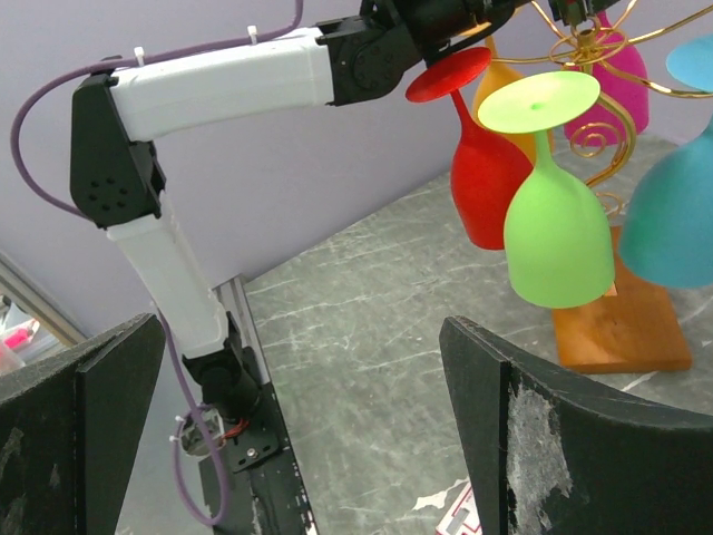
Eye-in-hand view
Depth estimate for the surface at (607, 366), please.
About 53.1 cm.
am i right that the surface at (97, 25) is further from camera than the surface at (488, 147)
Yes.
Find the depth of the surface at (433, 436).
About 55.4 cm.
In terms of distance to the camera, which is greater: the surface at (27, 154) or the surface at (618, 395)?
The surface at (27, 154).
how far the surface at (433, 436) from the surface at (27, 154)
About 67.2 cm.
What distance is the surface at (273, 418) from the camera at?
About 63.2 cm.
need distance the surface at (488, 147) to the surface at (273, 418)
About 42.6 cm.
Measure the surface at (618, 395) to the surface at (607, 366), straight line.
About 50.3 cm.
